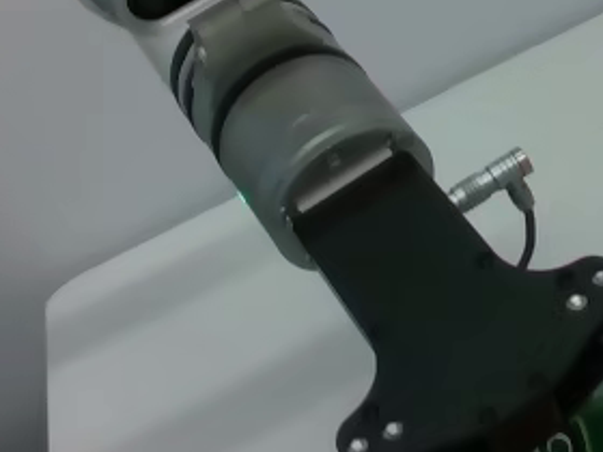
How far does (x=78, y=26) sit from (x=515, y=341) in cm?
59.5

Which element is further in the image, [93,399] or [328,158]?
[93,399]

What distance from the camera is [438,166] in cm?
80.1

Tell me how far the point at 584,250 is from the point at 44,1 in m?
0.408

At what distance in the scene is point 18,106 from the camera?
868 mm

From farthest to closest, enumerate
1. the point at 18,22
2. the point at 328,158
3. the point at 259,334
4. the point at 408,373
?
the point at 18,22, the point at 259,334, the point at 328,158, the point at 408,373

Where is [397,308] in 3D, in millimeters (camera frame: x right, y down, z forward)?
(25, 22, 345)

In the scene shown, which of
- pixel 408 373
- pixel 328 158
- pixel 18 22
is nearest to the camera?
pixel 408 373

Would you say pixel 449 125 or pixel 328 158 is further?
pixel 449 125

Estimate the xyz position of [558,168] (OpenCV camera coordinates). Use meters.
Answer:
(0.144, -0.032, 0.720)

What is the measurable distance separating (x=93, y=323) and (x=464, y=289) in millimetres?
503

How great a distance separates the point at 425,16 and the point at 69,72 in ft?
0.801

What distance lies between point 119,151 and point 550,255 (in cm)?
36.2

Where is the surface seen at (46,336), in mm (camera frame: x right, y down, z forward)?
(-154, 67, 831)

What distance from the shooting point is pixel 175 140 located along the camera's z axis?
900 mm

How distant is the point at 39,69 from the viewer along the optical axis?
34.02 inches

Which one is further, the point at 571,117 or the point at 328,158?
the point at 571,117

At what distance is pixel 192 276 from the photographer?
813mm

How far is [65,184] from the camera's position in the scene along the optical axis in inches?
35.08

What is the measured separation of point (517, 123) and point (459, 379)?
506 mm

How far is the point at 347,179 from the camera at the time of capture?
1.270 feet

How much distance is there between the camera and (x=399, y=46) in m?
0.916

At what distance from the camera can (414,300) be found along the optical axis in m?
0.345
